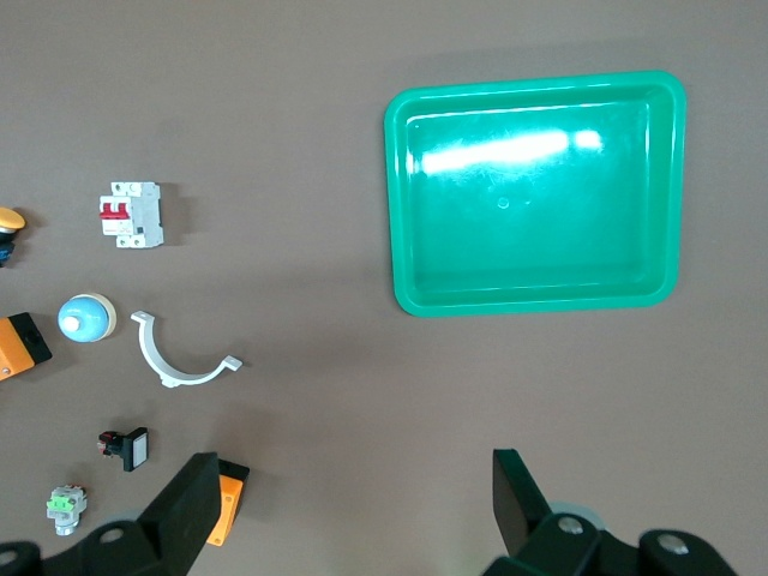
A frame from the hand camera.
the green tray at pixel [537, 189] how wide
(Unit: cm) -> approx. 33.2 centimetres
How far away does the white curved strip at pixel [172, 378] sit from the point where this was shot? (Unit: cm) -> approx. 60.8 centimetres
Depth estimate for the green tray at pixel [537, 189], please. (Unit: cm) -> approx. 55.3 centimetres
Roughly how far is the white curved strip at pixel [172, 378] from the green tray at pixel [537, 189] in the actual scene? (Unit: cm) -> approx. 52.2 centimetres
